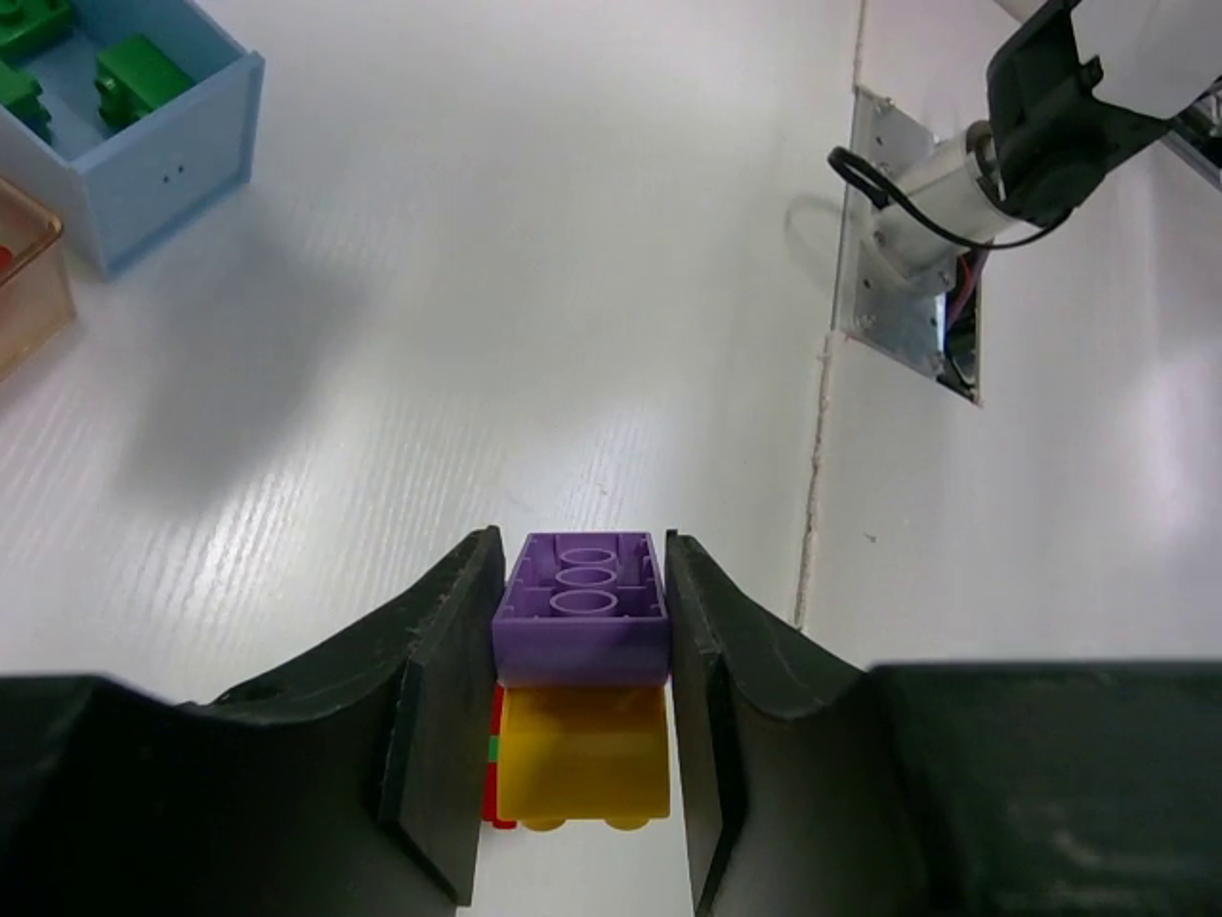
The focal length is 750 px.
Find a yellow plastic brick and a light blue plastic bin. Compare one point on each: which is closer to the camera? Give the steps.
Yellow plastic brick: pixel (583, 749), depth ≈ 13.4 cm
Light blue plastic bin: pixel (125, 190), depth ≈ 24.2 cm
Compare the depths: 13.4 < 24.2
Answer: yellow plastic brick
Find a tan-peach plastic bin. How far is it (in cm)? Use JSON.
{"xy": [35, 297], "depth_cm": 23.7}
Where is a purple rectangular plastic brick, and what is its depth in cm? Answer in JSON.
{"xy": [579, 619], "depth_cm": 13.0}
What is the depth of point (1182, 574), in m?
0.575
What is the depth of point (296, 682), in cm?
7.7
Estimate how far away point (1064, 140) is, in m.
0.369
